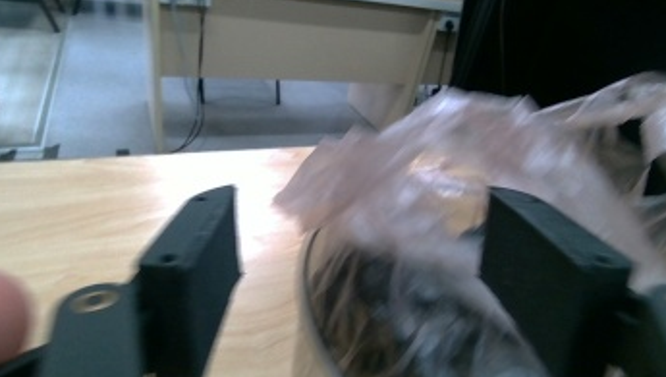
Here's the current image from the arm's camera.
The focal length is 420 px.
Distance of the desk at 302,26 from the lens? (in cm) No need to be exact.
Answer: 163 centimetres, roughly.
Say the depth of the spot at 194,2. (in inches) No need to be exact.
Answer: I'd estimate 56 inches.
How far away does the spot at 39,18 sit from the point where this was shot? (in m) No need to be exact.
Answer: Around 2.81 metres.
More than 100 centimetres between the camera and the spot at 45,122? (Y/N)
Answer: Y.
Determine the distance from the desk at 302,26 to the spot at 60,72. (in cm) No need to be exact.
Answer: 141 centimetres
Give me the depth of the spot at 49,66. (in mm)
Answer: That's 2185 millimetres.
